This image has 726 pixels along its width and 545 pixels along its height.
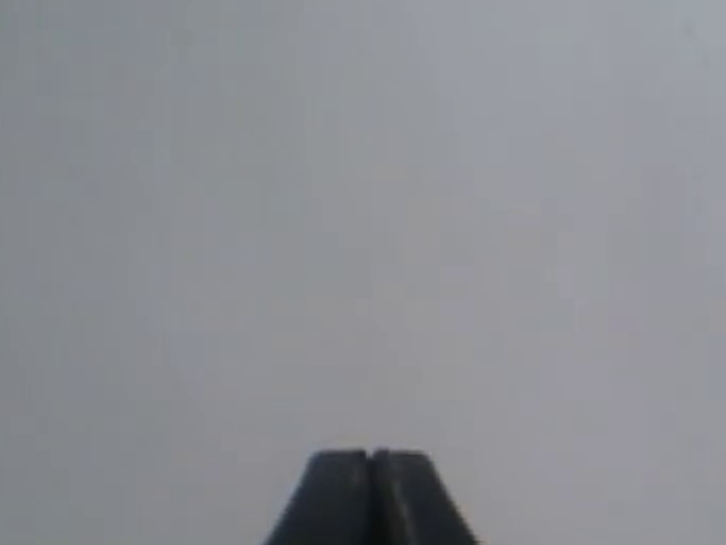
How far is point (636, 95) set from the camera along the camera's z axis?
597 millimetres

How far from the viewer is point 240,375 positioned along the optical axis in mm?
553

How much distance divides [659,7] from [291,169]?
0.236 metres

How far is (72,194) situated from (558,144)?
268mm

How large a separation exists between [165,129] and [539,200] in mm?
216

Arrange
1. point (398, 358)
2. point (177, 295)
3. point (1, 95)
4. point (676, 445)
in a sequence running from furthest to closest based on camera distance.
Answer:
point (676, 445) > point (398, 358) > point (177, 295) > point (1, 95)

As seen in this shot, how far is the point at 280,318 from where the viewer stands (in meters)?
0.552

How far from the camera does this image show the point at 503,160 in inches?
22.70

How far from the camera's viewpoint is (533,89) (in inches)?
22.61

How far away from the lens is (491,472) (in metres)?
0.615

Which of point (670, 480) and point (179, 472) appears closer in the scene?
point (179, 472)

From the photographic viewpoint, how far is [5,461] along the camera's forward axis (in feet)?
1.720

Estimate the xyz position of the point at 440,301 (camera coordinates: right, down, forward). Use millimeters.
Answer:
(44, 17, 582)

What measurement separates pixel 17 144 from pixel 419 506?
1.409 ft

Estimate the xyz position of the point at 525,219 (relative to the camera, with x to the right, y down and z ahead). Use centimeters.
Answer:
(9.2, -3.0, 58.8)

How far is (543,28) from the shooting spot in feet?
1.865

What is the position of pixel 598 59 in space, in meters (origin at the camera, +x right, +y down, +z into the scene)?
(0.134, -0.120, 0.585)

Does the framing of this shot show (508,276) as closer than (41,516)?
No

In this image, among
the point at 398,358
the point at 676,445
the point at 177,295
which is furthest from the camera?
the point at 676,445

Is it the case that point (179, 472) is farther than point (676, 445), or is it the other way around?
point (676, 445)

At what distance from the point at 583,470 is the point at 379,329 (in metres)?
0.167

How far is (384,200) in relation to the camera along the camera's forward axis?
0.558 metres

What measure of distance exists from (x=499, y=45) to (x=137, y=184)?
20.8cm
